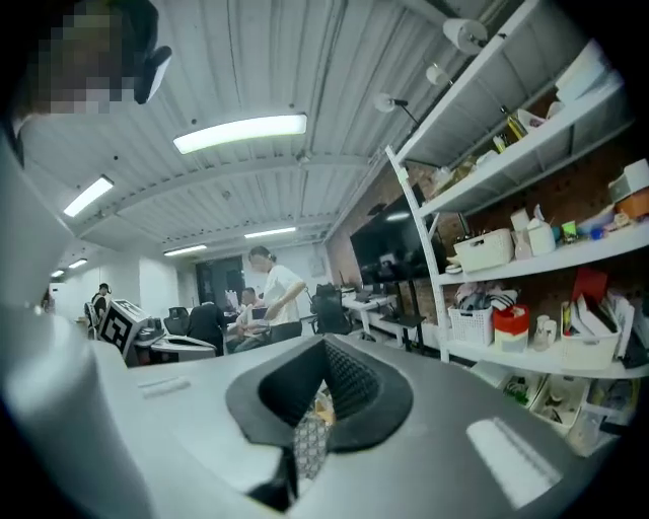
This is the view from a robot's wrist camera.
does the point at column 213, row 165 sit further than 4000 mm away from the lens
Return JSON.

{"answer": false}

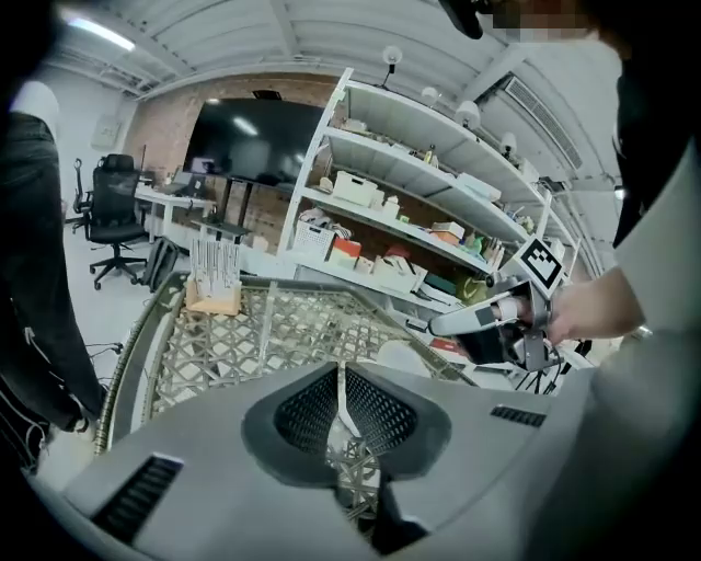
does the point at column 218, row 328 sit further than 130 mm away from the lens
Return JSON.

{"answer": true}

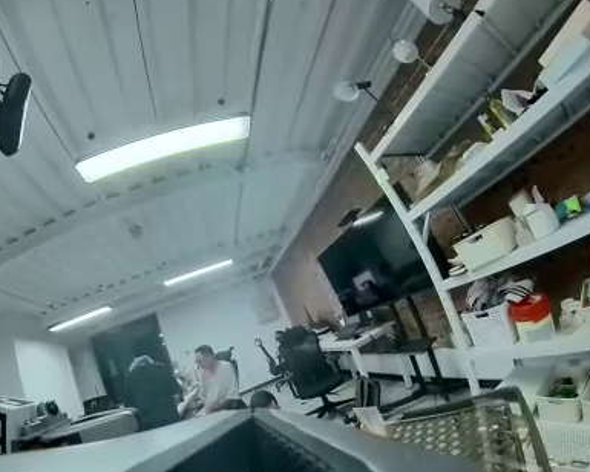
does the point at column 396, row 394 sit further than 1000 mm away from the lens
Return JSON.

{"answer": true}

